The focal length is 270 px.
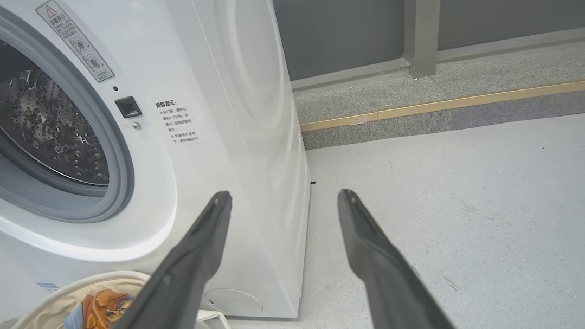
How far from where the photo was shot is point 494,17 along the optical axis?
966mm

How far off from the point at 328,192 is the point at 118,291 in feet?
1.840

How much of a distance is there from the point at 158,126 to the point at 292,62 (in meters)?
0.951

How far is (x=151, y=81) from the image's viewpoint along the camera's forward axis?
251 mm

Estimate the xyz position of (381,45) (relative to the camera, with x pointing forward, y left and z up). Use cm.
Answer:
(107.4, -35.7, 47.9)

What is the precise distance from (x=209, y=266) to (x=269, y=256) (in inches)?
13.19

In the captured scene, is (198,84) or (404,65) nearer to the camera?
(198,84)

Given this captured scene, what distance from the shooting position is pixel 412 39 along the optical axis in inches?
39.09

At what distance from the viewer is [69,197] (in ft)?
1.429

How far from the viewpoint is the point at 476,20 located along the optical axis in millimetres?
980

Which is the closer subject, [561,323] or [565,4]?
[561,323]

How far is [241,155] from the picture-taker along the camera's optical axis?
33.0 cm

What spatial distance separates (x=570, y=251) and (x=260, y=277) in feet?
1.976

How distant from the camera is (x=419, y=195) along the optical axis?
2.393 feet

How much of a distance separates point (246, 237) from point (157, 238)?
154 millimetres

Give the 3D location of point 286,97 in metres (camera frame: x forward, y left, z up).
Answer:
(0.619, 0.015, 0.155)

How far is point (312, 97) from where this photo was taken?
1129 millimetres

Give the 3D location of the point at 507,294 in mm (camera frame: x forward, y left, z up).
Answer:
(488, -389, -235)

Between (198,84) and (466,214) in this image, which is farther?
(466,214)

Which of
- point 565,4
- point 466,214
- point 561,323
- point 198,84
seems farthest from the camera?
point 565,4

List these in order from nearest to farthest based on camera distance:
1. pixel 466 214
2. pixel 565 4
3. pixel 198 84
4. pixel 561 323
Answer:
pixel 198 84, pixel 561 323, pixel 466 214, pixel 565 4

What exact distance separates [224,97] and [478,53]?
1145 millimetres

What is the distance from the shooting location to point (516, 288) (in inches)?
19.39
